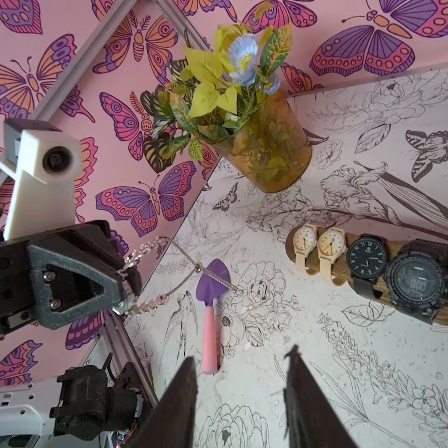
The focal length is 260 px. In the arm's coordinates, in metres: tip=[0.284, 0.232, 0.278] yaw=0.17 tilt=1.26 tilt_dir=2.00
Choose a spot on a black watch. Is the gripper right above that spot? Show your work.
Black watch: at (421, 282)
Going straight down, the gripper lands at: (410, 428)
Error right in the picture ≈ 0.063 m
Error up in the picture ≈ 0.087 m
Picture right, in the arm's axes = (cos(yaw), sin(yaw)) = (cos(0.17), sin(0.17)) = (0.986, 0.169)
Picture up, in the arm's axes = (-sin(yaw), cos(yaw)) = (-0.169, 0.986)
Move = error right * picture right + error up * picture up = 0.063 * (0.986, 0.169) + 0.087 * (-0.169, 0.986) = (0.047, 0.096) m
Target = tip + move = (0.284, 0.232) + (0.047, 0.096) = (0.331, 0.328) m
Distance to move = sqrt(0.047^2 + 0.096^2) = 0.107 m
Lined up (within 0.02 m)? 0.107 >= 0.02, so no
